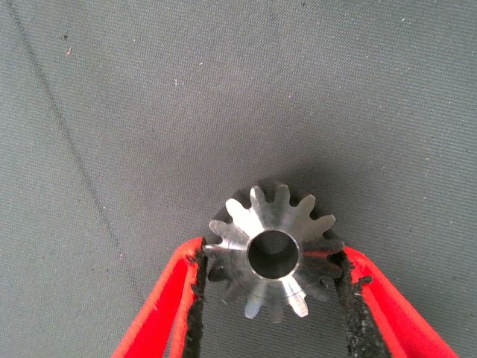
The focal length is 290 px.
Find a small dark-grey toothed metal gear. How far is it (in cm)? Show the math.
Position in the image: (273, 280)
Edges: (214, 262), (342, 241)
Apparent size = √((342 − 214)² + (262 − 241)²) = 130 px
Physical size ≈ 4.1 cm
Depth = focal length × physical size / apparent size = 290 × 4.1 / 130 = 9.1 cm
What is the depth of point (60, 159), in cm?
11.5
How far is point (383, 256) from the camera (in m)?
0.108
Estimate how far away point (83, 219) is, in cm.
11.6
